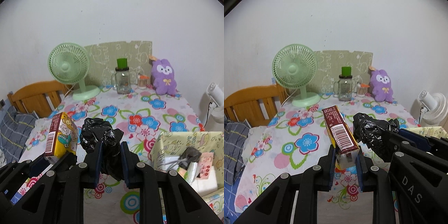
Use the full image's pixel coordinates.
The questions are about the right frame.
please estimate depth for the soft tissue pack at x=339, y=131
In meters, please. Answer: 0.108m or so.
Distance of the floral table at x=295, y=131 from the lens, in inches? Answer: About 15.0in.
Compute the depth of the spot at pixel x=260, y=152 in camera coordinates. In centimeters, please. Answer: Roughly 28.0cm from the viewpoint.
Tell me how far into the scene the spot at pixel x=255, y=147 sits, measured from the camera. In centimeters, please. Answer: 29.8cm, roughly.
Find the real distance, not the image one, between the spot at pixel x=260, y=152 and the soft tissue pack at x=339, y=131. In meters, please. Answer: Around 0.342m, point to point.
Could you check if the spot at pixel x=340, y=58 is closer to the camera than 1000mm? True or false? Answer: True
